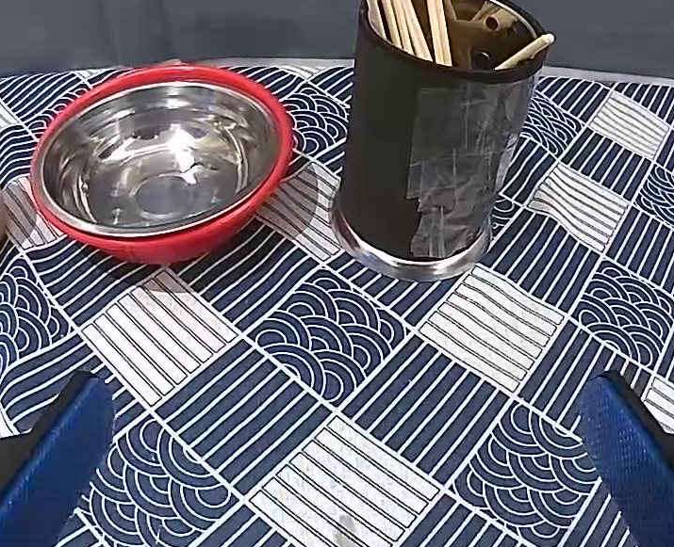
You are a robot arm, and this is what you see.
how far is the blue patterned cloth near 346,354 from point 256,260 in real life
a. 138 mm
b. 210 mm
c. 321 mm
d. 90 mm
d
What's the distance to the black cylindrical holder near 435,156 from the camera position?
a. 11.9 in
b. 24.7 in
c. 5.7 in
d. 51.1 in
a
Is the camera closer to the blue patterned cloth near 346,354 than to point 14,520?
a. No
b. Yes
a
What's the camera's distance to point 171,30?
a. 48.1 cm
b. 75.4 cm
a
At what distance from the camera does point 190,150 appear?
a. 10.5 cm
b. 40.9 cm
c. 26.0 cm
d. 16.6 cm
b
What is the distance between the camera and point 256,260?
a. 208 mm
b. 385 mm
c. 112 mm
b
